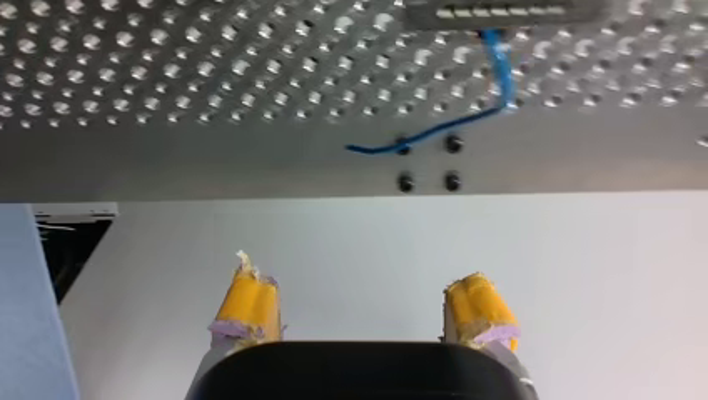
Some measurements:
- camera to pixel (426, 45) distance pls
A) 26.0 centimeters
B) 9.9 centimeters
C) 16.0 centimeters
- A
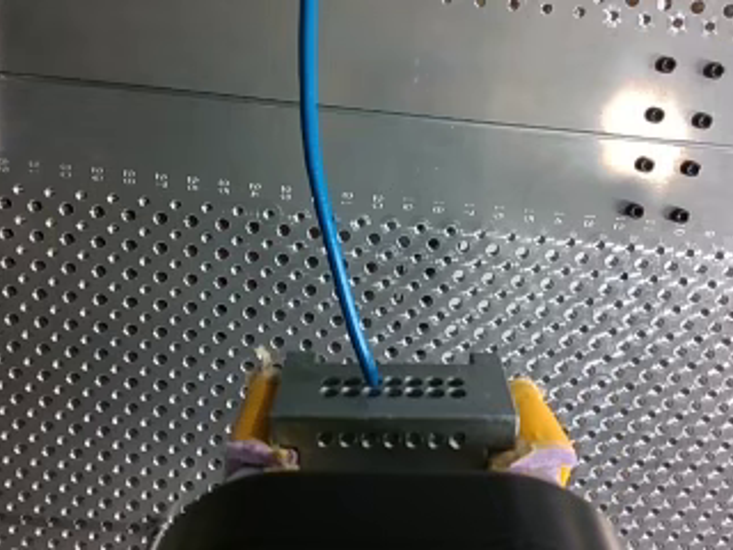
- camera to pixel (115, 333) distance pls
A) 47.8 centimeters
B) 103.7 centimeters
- A
